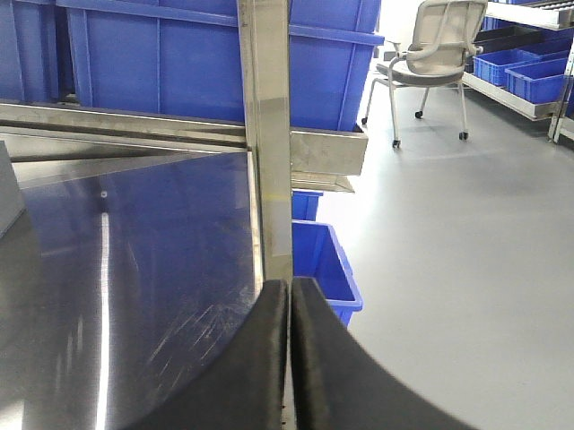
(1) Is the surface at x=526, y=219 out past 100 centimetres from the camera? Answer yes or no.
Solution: yes
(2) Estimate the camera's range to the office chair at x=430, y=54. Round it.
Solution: 268 centimetres
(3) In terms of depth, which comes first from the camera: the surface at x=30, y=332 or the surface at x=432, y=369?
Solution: the surface at x=30, y=332
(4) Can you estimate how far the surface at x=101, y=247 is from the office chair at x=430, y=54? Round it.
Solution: 265 centimetres
